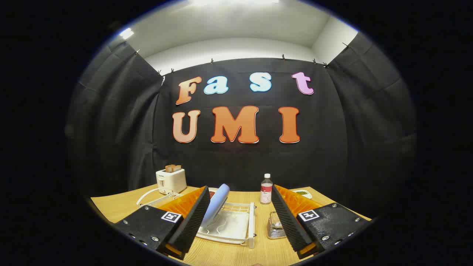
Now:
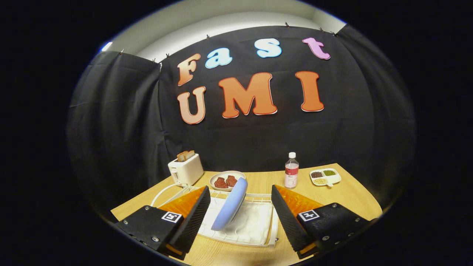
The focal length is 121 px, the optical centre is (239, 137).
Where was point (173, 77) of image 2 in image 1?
[172, 94]
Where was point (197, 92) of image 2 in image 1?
[192, 115]
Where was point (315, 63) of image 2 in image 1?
[298, 99]
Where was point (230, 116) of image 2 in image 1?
[217, 141]
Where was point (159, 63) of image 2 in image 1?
[163, 76]
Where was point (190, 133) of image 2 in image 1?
[178, 151]
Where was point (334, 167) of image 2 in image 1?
[307, 189]
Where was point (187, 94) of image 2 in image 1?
[183, 114]
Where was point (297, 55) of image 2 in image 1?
[284, 91]
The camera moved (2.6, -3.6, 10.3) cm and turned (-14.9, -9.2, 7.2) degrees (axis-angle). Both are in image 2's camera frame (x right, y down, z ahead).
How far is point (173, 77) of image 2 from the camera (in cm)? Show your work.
In image 1: (172, 94)
Lens distortion: too large to triangulate
Depth: about 84.1 cm
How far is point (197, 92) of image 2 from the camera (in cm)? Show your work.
In image 1: (192, 115)
Lens distortion: too large to triangulate
Depth: about 79.5 cm
